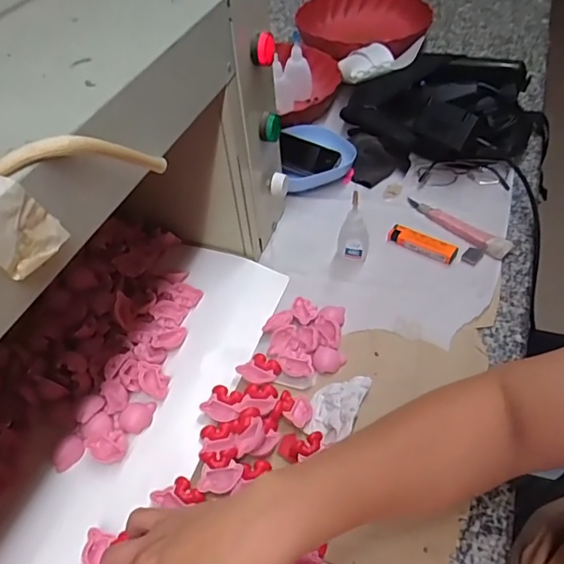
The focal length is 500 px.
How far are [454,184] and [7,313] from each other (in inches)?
22.12

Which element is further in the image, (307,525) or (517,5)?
(517,5)

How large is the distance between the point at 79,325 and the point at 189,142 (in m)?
0.203

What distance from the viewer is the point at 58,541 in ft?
1.268

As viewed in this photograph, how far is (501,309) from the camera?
520 millimetres

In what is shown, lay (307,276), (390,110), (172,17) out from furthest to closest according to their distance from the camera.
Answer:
(390,110) → (307,276) → (172,17)

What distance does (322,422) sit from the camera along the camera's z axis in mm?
438

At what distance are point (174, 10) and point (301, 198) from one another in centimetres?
30.5

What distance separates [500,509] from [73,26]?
0.489 metres

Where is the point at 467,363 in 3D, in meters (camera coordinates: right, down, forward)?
(0.181, 0.080, 0.479)

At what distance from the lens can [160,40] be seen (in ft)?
1.141

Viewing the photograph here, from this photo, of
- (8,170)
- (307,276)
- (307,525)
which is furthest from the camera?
(307,276)

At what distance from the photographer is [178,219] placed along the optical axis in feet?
1.821

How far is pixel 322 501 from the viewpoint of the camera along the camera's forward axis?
0.289 m

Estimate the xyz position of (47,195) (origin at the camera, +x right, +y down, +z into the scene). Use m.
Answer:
(-0.124, -0.045, 0.273)

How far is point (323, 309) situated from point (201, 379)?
0.144 m

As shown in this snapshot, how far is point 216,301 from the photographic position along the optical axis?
0.542 meters

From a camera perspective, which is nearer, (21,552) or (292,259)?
(21,552)

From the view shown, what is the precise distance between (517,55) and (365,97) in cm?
35.7

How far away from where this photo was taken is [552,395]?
32.3 cm

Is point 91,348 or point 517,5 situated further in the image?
point 517,5

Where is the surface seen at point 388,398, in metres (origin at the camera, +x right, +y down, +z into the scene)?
(0.100, 0.110, 0.461)

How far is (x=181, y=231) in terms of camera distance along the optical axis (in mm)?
577
